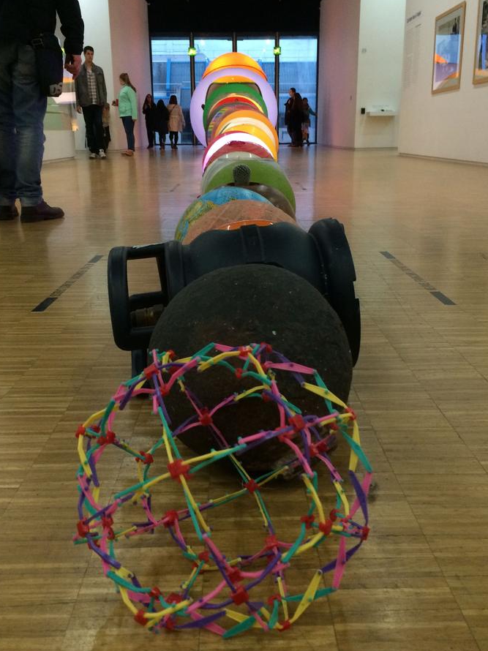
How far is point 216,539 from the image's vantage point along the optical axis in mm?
920

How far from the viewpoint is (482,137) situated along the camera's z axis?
8188 millimetres

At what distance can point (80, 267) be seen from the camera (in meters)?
2.62

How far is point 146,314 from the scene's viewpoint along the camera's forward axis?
1.39 m

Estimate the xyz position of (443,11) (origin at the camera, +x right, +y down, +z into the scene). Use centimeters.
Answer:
(284, -447, 930)

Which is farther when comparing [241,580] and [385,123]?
[385,123]

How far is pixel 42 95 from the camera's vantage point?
11.9ft

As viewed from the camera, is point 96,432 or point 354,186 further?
point 354,186

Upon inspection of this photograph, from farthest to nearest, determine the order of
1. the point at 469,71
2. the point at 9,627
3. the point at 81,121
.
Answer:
the point at 81,121 > the point at 469,71 > the point at 9,627

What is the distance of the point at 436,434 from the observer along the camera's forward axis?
4.01 feet

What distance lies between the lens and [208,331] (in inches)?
40.3

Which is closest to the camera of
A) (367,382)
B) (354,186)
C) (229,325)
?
(229,325)

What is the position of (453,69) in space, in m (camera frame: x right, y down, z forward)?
(2.90, -3.54, 9.03)

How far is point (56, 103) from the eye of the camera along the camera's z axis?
10935 millimetres

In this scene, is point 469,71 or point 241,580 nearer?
point 241,580

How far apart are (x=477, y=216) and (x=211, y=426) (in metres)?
3.26

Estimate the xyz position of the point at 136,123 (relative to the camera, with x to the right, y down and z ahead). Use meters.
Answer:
(-2.51, -4.72, 15.30)

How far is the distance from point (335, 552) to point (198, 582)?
0.19 m

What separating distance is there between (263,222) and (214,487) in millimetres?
714

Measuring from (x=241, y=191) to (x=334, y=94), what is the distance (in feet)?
51.9

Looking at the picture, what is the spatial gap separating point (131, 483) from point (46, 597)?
0.27 m

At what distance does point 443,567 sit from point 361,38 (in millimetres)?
14418

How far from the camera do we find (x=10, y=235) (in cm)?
333
